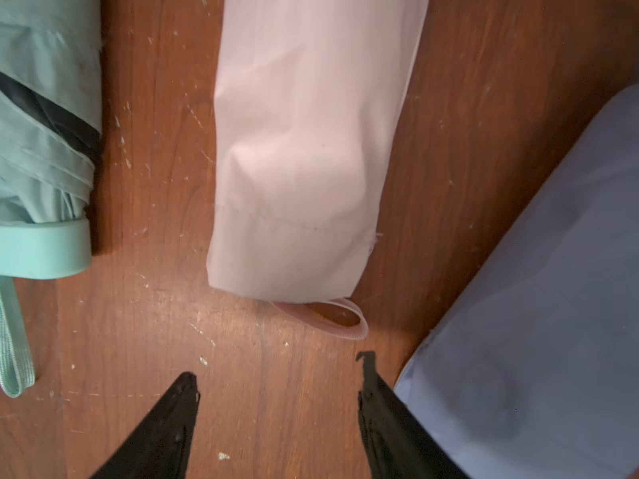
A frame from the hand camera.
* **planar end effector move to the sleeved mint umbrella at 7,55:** left 99 millimeters and up 99 millimeters
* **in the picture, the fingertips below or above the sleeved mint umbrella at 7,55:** below
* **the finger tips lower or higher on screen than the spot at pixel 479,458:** higher
